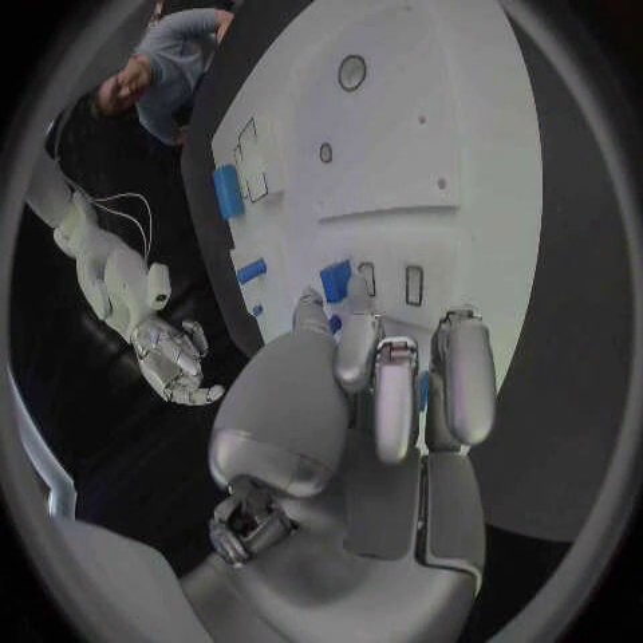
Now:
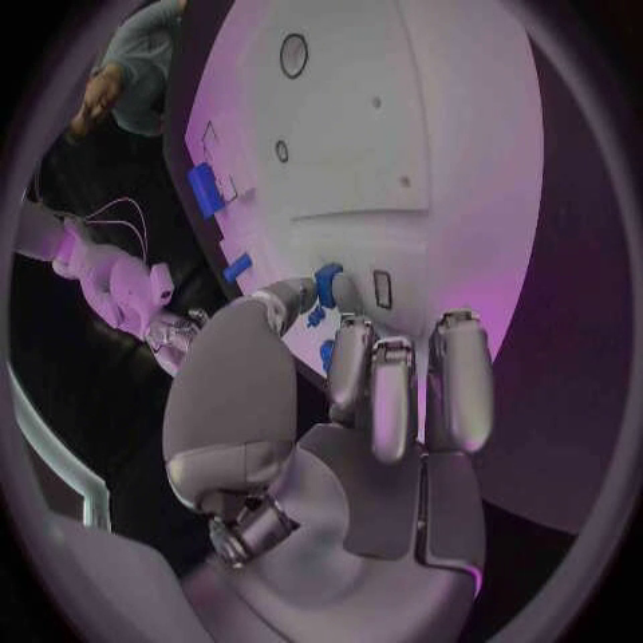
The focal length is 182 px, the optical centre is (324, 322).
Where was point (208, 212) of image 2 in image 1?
[226, 212]
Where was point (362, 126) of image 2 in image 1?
[406, 137]
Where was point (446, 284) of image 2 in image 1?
[472, 277]
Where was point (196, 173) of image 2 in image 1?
[221, 172]
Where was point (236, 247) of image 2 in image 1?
[252, 250]
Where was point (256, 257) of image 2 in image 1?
[272, 262]
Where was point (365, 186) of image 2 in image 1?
[404, 186]
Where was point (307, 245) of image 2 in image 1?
[336, 246]
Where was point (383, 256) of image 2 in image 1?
[416, 253]
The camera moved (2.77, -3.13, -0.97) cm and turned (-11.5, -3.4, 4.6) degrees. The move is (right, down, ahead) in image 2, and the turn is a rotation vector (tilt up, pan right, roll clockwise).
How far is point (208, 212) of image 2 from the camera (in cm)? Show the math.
Match in image 1: (226, 212)
Lens distortion: too large to triangulate
Depth: about 19.2 cm
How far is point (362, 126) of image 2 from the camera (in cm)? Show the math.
Match in image 1: (406, 137)
Lens distortion: too large to triangulate
Depth: about 7.0 cm
